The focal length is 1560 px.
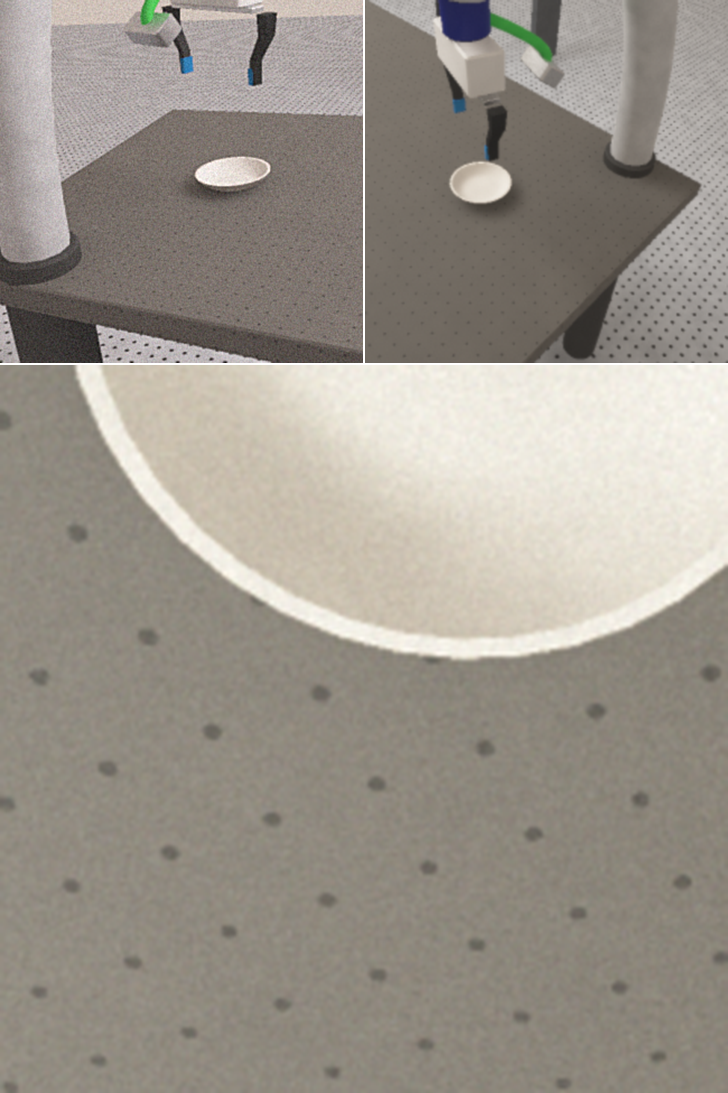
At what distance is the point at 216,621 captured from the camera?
0.238 m

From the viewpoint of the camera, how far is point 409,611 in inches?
8.46

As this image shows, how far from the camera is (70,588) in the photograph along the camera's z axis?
23.8cm

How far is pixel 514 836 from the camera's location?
0.839 feet

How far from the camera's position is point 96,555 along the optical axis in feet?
0.768

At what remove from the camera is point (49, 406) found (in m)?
0.221
